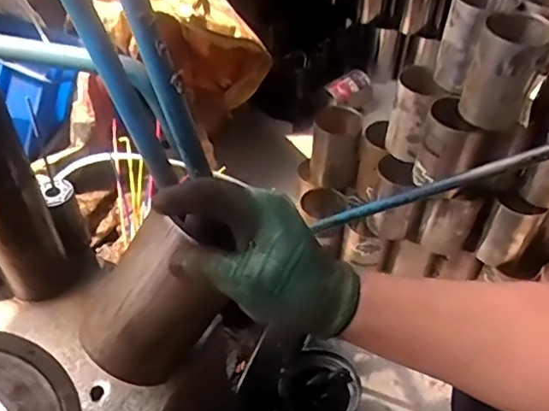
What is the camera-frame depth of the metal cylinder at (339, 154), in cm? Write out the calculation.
Edge pixels: (341, 105), (331, 189)
Real span across the line of sight ≈ 16.7 cm
Apparent span = √((341 − 331)² + (189 − 105)²) = 85 px
Focal length ≈ 560 px
Distance = focal length × real span ÷ apparent span = 560 × 16.7 ÷ 85 = 110.0 cm
